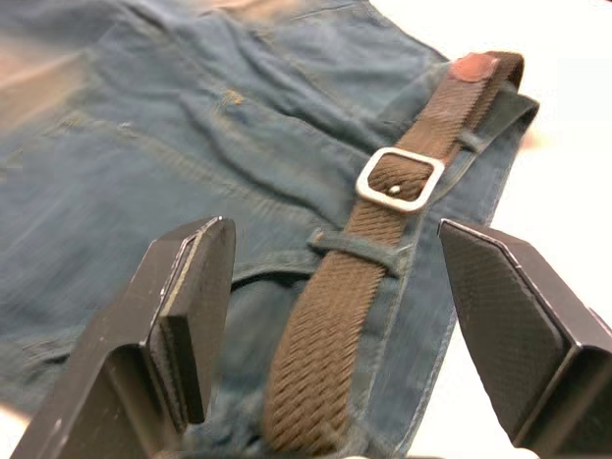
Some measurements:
Distance from the point at x=239, y=119 to the point at x=311, y=105? Answer in millimeters.
about 61 millimetres
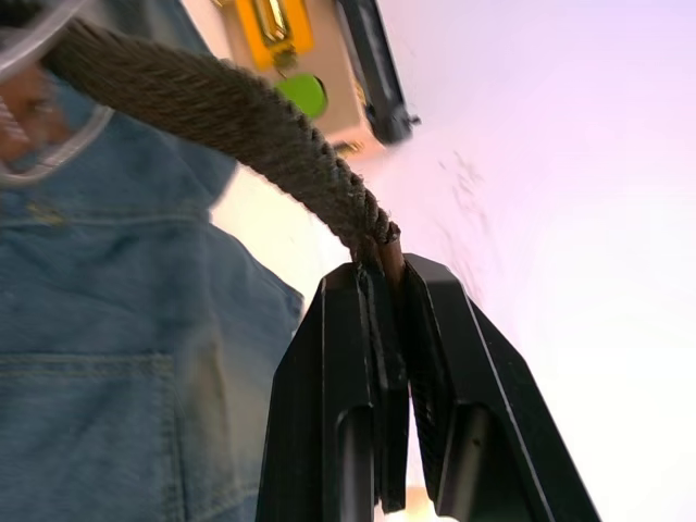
Distance from the point at x=455, y=232 to the point at x=63, y=32? Answer in millimeters.
about 544 millimetres
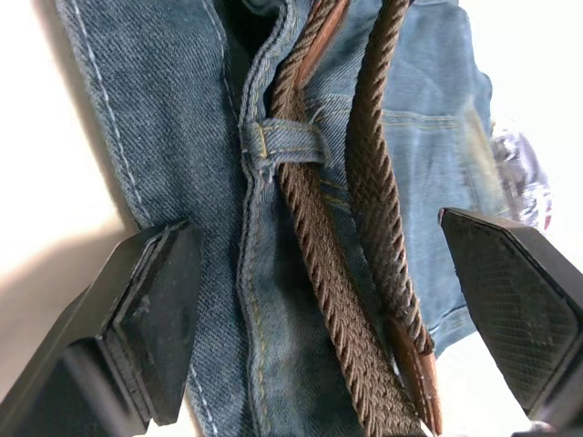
Distance from the point at x=433, y=91 to the point at x=70, y=119? Answer in millimeters.
about 269 millimetres
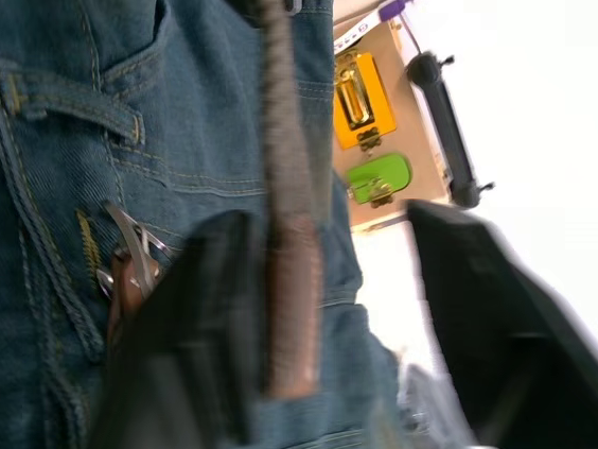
Distance from the point at x=6, y=261 to the point at x=326, y=408? Answer in millimeters.
about 212 millimetres
